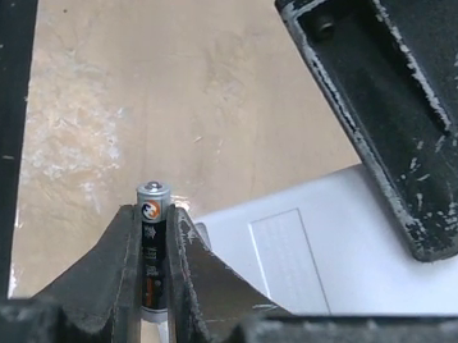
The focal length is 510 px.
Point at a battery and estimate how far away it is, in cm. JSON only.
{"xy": [154, 193], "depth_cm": 13.7}
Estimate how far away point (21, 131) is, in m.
0.413
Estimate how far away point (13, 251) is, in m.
0.358
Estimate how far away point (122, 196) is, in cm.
38.9
